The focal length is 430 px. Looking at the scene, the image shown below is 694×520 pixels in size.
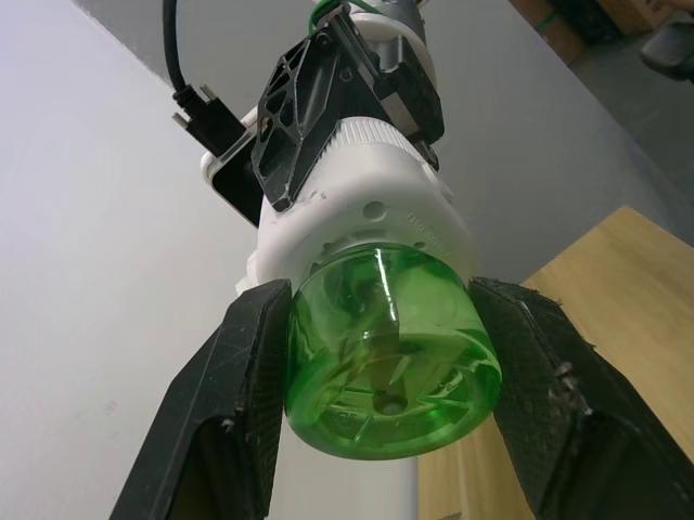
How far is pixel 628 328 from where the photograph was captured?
0.334 metres

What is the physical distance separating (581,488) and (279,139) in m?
0.104

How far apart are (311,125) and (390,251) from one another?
0.044 meters

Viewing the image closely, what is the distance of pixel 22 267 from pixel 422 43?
0.297 meters

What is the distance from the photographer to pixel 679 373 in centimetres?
27.6

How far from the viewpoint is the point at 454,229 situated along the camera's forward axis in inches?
4.21

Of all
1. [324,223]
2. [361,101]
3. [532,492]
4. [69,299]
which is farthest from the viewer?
[69,299]

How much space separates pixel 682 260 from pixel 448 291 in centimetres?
34.7

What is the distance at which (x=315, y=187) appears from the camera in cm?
10.4

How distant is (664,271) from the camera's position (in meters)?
0.341

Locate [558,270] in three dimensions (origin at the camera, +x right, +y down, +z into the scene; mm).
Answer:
(230, 14, 457)

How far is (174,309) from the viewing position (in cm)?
36.0

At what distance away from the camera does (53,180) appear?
1.244 ft

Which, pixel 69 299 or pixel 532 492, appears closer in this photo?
pixel 532 492

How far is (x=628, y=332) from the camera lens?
0.331 meters

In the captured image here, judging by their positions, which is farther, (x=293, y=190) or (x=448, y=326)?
(x=293, y=190)

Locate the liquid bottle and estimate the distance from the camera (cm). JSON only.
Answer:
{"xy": [383, 352], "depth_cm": 7.3}

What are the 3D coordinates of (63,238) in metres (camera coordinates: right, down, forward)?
(-0.222, -0.014, 0.338)
